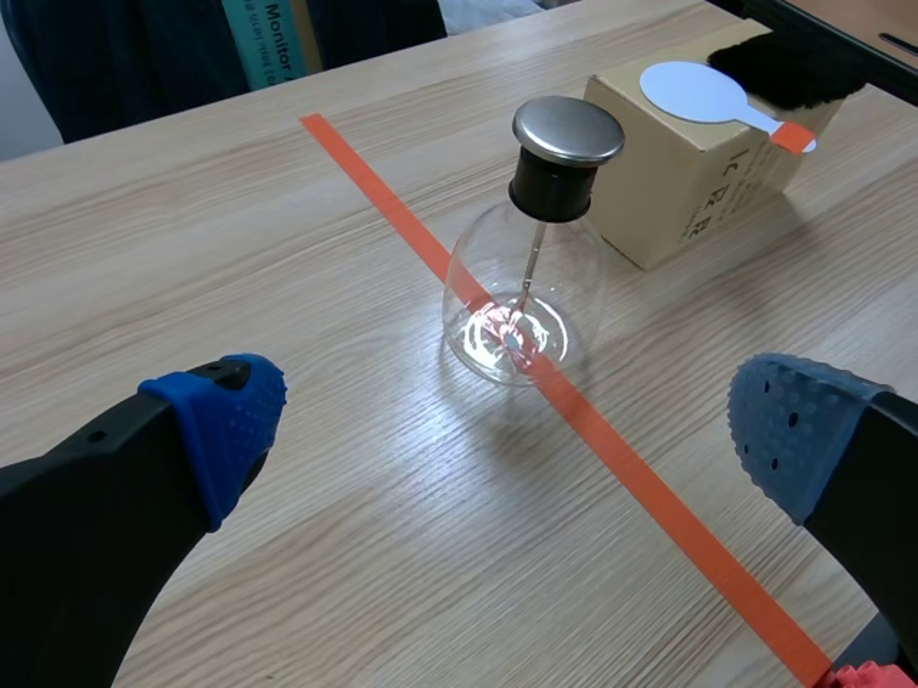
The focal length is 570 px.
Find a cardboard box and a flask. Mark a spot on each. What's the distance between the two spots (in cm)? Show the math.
Cardboard box: pixel (680, 179), depth ≈ 34.8 cm
Flask: pixel (524, 293), depth ≈ 29.4 cm
Gap in the image plane ≈ 12.8 cm
Depth gap = 34.8 - 29.4 = 5.4 cm
Distance = √(gap in the image plane² + depth gap²) = √(12.8² + 5.4²) = 13.9 cm
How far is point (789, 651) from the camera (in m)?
0.270
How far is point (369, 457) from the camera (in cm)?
31.5
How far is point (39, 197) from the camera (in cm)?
41.7
